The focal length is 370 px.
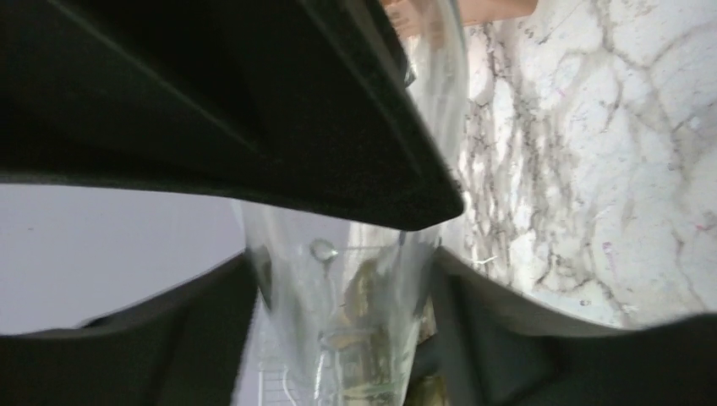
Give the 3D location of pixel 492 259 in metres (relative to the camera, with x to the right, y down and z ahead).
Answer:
(0.109, 0.043, 0.306)

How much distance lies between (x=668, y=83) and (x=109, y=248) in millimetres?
711

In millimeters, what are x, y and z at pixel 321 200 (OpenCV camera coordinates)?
(-8, -1, 69)

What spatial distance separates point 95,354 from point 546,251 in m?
0.266

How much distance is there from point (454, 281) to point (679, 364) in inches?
2.84

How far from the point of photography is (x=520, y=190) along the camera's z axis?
0.284 metres

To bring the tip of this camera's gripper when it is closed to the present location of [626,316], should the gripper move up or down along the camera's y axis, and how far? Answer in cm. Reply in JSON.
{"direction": "down", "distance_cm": 4.1}

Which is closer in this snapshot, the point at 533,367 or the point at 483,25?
the point at 533,367

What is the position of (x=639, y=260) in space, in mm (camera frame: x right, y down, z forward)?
(150, 29, 196)

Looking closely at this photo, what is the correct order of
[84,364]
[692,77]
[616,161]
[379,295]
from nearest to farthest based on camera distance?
[84,364] < [379,295] < [692,77] < [616,161]

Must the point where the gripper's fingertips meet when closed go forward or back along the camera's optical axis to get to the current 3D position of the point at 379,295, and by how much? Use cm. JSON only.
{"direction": "back", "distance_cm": 3.5}

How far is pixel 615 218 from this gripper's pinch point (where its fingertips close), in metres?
0.167

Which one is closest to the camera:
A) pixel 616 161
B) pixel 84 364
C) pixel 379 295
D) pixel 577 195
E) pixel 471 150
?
pixel 84 364

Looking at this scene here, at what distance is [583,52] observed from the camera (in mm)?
242

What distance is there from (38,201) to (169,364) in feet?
2.241

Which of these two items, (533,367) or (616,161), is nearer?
(533,367)

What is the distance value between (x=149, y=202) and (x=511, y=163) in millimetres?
575

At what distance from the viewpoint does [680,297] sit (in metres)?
0.177

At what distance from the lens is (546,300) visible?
25.0cm

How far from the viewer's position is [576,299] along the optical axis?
22.9 cm

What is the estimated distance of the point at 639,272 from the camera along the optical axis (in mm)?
196

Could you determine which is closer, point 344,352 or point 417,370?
point 344,352

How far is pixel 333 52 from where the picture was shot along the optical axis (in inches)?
1.95

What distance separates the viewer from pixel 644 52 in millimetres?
205

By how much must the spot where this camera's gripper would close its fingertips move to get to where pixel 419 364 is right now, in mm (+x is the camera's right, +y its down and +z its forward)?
(56, 112, 155)

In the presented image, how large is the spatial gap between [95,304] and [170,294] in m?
0.633

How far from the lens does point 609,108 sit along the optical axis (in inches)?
8.69
